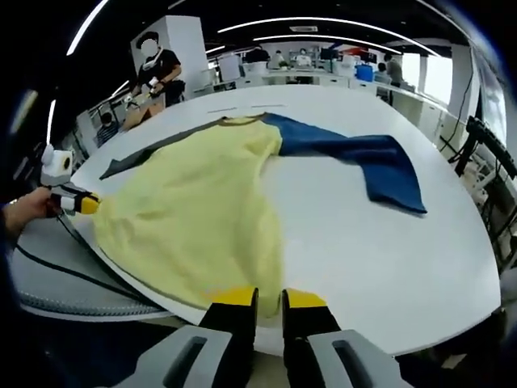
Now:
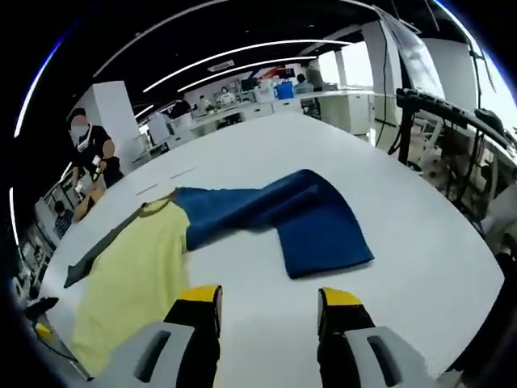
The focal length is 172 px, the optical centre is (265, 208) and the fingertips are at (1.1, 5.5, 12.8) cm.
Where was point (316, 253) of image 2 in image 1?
[389, 191]
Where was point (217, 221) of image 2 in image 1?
[311, 142]
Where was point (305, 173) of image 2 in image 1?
[389, 138]
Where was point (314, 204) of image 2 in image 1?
[391, 162]
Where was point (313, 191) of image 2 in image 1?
[393, 153]
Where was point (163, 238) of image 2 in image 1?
[249, 143]
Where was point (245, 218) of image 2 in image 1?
[335, 150]
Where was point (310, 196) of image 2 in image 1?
[390, 155]
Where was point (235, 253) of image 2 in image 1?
[324, 169]
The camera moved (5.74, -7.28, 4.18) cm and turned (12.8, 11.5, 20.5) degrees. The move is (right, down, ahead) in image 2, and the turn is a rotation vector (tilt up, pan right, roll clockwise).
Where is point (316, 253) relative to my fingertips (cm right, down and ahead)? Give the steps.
Match in image 1: (389, 191)
Lens distortion: too large to triangulate
Depth ≈ 16.6 cm
Right of the camera ≈ 5.2 cm
Down from the camera ≈ 4.6 cm
From the fingertips = (right, down, depth) - fingertips = (5.2, 4.6, 16.6) - (1.1, 5.5, 12.8) = (4.1, -0.9, 3.8) cm
Between the fingers? no
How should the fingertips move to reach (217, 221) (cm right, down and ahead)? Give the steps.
Match in image 1: (311, 142)
Lens distortion: too large to triangulate
Depth ≈ 23.1 cm
Right of the camera ≈ -6.7 cm
Down from the camera ≈ 1.7 cm
From the fingertips = (right, down, depth) - fingertips = (-6.7, 1.7, 23.1) - (1.1, 5.5, 12.8) = (-7.8, -3.8, 10.3) cm
Between the fingers? no
